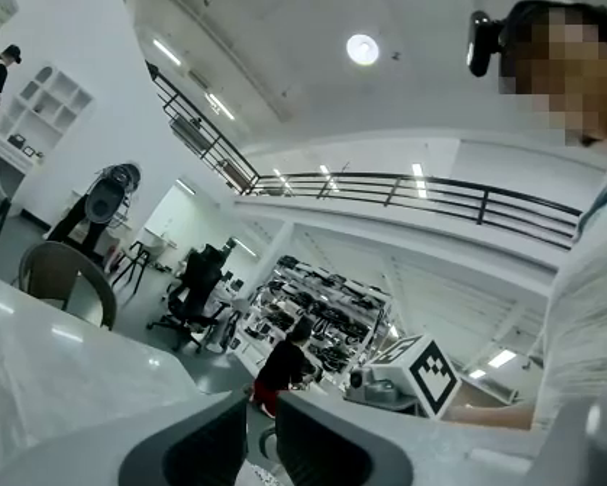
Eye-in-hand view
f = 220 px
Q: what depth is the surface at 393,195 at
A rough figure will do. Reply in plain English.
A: The surface at 393,195 sits 331 centimeters from the camera.
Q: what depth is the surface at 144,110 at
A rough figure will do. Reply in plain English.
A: The surface at 144,110 sits 253 centimeters from the camera.
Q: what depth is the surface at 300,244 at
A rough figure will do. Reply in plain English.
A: The surface at 300,244 sits 503 centimeters from the camera.
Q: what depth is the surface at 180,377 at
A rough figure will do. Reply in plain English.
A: The surface at 180,377 sits 40 centimeters from the camera.
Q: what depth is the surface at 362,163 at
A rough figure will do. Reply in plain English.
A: The surface at 362,163 sits 606 centimeters from the camera.
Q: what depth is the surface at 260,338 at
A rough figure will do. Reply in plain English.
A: The surface at 260,338 sits 333 centimeters from the camera.
